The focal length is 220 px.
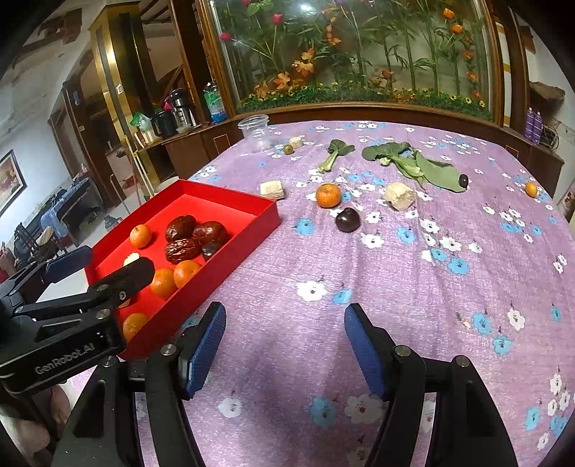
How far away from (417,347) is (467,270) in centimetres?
10.4

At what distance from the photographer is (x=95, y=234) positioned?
2.258 m

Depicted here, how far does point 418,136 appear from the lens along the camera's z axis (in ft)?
1.464

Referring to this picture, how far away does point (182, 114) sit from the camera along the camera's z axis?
1453 mm

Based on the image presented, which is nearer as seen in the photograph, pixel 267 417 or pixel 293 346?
pixel 267 417

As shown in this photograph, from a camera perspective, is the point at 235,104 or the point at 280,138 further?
the point at 235,104

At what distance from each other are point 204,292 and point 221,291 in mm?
18

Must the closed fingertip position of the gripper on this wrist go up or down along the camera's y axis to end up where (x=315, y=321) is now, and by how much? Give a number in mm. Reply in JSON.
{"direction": "down", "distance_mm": 23}

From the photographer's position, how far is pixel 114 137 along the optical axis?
126.20 inches

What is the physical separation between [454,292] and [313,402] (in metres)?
0.154

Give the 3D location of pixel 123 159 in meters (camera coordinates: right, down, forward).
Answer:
(-3.204, -1.771, 3.281)

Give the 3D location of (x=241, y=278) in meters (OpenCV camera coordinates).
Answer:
(-0.044, 0.031, 0.222)

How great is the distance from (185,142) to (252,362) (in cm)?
165.1

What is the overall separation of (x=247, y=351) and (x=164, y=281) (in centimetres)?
11.1

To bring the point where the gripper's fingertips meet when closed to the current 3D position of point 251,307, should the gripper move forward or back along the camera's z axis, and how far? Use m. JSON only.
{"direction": "forward", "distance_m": 0.064}

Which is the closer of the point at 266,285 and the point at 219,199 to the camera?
the point at 266,285

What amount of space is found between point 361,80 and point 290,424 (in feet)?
4.817

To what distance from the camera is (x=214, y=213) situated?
315 mm

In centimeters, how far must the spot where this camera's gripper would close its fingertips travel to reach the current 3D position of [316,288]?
7.1

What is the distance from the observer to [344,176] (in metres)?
0.330

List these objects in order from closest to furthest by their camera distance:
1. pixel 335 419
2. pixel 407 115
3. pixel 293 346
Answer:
pixel 335 419, pixel 293 346, pixel 407 115

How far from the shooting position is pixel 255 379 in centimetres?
14.2

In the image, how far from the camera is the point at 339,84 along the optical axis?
1.029 metres

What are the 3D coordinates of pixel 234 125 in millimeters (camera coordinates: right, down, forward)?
(-351, -867, 1358)

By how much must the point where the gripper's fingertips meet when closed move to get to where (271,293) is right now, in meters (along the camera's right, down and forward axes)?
(-0.013, 0.006, 0.071)

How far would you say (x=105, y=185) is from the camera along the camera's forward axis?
255.4cm

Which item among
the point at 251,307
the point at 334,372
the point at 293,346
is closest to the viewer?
the point at 334,372
